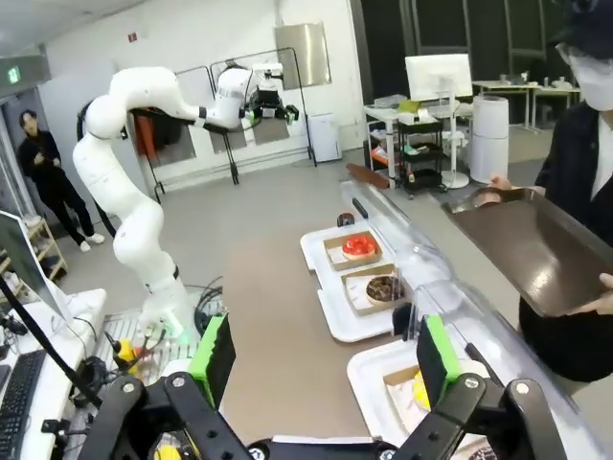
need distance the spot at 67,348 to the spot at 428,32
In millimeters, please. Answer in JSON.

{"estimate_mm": 4884}

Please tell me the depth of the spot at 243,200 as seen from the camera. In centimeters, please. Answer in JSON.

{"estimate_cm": 367.5}

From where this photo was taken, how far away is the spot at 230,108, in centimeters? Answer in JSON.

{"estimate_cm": 96.4}

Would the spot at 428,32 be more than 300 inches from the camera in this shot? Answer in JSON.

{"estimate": false}

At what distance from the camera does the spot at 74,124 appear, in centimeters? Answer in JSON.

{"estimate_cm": 342.3}

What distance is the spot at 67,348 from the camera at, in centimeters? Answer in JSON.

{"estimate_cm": 88.7}

